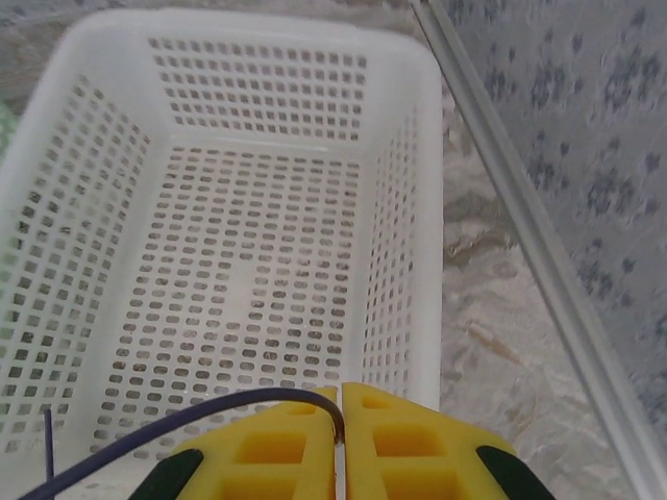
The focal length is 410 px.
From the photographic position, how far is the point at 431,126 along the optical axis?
259 millimetres

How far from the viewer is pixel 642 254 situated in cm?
31.2

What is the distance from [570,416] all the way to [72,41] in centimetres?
44.9

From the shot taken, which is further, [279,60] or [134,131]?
[134,131]

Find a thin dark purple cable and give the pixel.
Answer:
[210,407]

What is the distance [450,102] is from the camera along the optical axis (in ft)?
1.329

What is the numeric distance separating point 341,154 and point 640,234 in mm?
247

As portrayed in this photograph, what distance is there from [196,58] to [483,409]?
0.342 m

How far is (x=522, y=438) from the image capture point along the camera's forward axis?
29.5 centimetres

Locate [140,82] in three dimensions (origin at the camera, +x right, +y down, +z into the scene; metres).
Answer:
(-0.154, -0.132, 0.318)

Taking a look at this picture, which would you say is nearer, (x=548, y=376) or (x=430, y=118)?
(x=430, y=118)

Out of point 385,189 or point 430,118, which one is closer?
point 430,118

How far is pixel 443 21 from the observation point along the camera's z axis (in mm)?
482

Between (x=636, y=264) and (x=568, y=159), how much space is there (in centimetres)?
10.6

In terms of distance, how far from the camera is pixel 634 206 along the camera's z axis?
30.9 centimetres

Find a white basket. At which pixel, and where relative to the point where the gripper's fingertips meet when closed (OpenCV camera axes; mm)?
(401,208), offset (44, -63, 181)

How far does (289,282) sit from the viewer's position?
324mm

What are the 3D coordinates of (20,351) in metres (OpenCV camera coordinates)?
(-0.195, 0.063, 0.250)

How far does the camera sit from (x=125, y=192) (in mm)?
324
